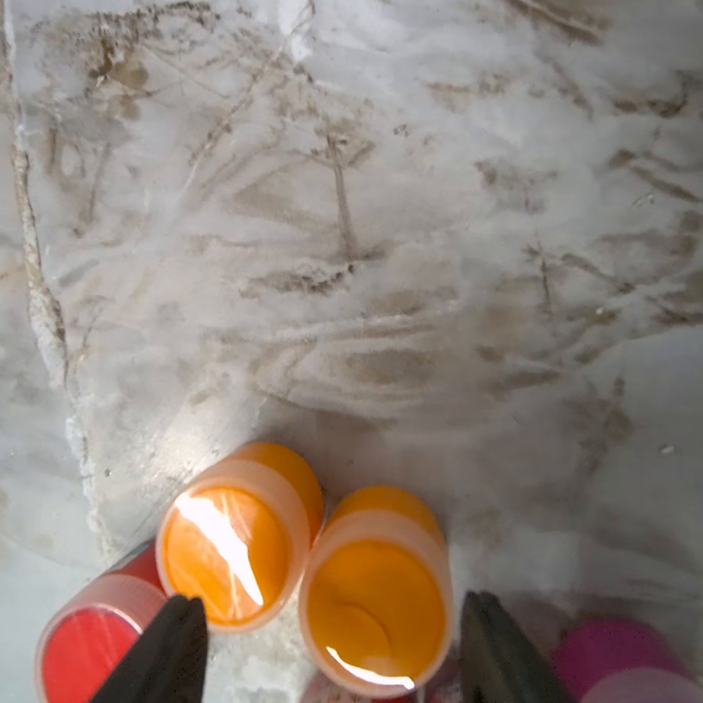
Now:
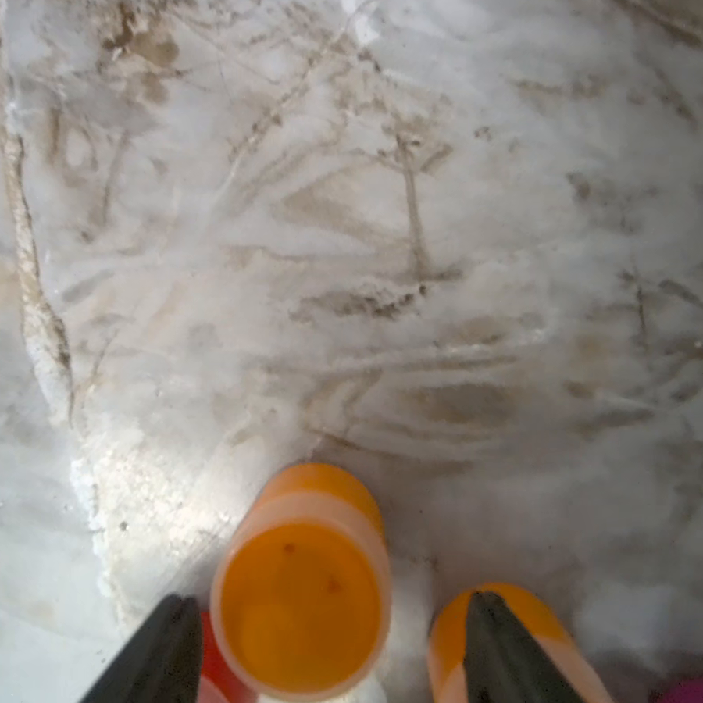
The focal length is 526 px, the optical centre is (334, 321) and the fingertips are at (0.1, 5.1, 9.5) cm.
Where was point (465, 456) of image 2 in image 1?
[390, 413]
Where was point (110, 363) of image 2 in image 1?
[96, 336]
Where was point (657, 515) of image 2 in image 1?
[564, 467]
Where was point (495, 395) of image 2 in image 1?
[415, 359]
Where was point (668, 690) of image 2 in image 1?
[577, 628]
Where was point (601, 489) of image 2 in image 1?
[511, 443]
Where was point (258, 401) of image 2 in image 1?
[214, 366]
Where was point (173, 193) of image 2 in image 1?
[145, 193]
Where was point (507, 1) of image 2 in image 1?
[420, 15]
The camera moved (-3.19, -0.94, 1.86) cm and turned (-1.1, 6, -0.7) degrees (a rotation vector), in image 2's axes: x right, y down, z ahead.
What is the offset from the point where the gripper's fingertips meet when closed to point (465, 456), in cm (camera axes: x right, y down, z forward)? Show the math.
Match in image 1: (390, 413)
Lens distortion: small
With the camera's turn undone = (390, 413) rotated by (1.1, -6, 0.7) degrees = (334, 402)
Disparity in x = 334 - 465 = -131 px
Pixels from centre = 334 - 334 = 0 px
Depth = (focal length * move right - pixels from centre * move ahead) / disparity = (526 * (-3.19) - 0 * 1.86) / (-131) = (-1677.94 - 0) / (-131) = -1677.94 / (-131) = 12.8 cm
Right of the camera: about 3.2 cm
Down from the camera: about 3.1 cm
Offset = (right, down, depth) - fingertips = (3.2, 3.1, 12.8) - (0.1, 5.1, 9.5) = (3.1, -2.0, 3.3) cm
If I closed now, would that point be between the fingertips? no
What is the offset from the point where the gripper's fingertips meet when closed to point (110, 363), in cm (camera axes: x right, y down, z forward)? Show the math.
Match in image 1: (96, 336)
Lens distortion: small
With the camera's turn undone = (96, 336) rotated by (1.1, -6, 0.7) degrees = (26, 323)
Disparity in x = 26 - 110 = -84 px
Pixels from centre = 26 - 334 = -308 px
Depth = (focal length * move right - pixels from centre * move ahead) / disparity = (526 * (-3.19) - (-308) * 1.86) / (-84) = (-1677.94 - (-572.88)) / (-84) = -1105.06 / (-84) = 13.2 cm
Right of the camera = (x - centre x) * depth / focal length = (110 - 334) * 13.2 / 526 = -5.6 cm
Down from the camera = (y - centre y) * depth / focal length = (363 - 321) * 13.2 / 526 = 1.1 cm
Offset = (right, down, depth) - fingertips = (-5.6, 1.1, 13.2) - (0.1, 5.1, 9.5) = (-5.7, -4.0, 3.7) cm
If I closed now, would that point be between the fingertips? no
